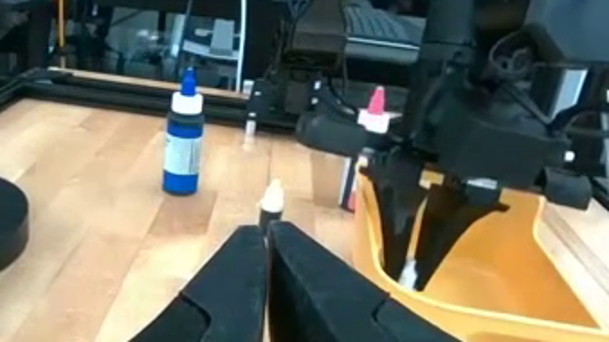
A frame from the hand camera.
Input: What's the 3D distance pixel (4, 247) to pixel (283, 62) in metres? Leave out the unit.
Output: 0.438
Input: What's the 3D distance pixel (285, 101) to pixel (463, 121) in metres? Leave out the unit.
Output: 0.436
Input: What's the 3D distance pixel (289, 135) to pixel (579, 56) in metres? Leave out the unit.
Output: 0.488
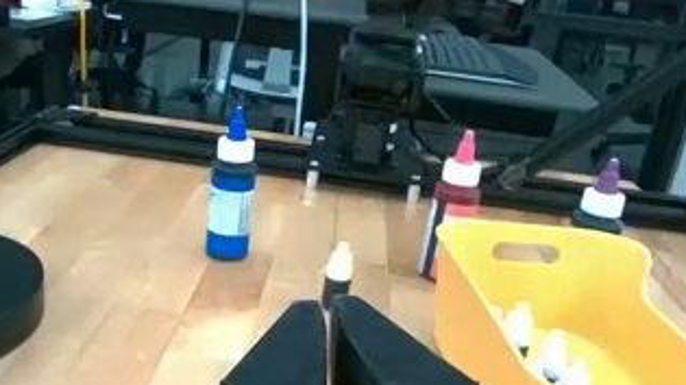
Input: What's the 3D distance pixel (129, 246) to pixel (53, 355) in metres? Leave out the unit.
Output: 0.158
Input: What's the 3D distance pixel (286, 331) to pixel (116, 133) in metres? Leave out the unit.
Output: 0.724
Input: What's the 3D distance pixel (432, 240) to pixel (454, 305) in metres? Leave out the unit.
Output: 0.149
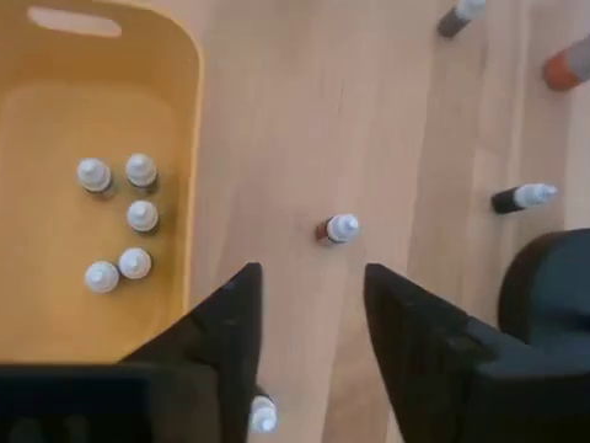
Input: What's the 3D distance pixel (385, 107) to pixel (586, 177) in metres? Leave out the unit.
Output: 0.205
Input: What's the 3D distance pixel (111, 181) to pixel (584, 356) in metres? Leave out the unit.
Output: 0.358
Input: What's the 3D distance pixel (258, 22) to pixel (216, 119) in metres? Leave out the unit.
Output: 0.089
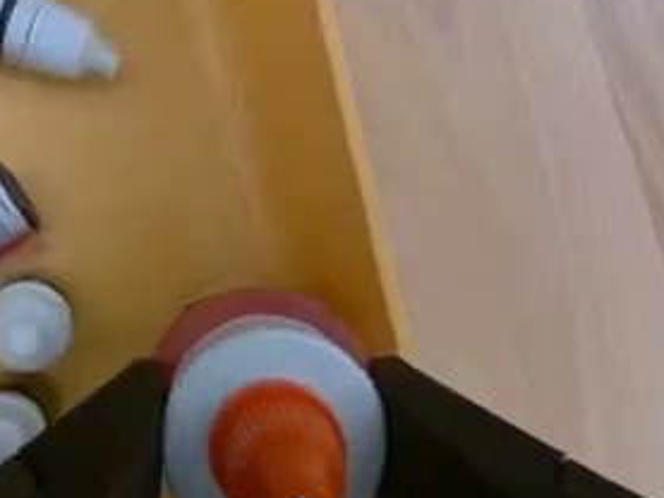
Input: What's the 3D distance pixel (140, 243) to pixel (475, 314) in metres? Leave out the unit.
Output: 0.091
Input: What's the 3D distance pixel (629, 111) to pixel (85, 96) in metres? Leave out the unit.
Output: 0.147
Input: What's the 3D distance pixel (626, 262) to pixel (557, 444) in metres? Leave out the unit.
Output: 0.053
